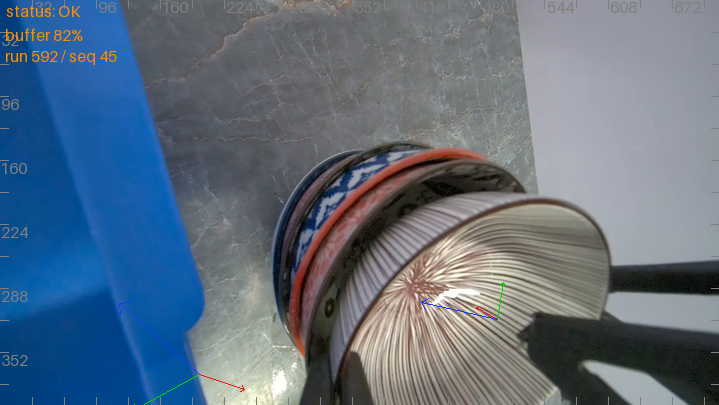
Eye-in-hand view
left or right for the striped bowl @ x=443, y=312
right
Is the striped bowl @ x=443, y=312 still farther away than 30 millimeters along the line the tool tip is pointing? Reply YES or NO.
YES
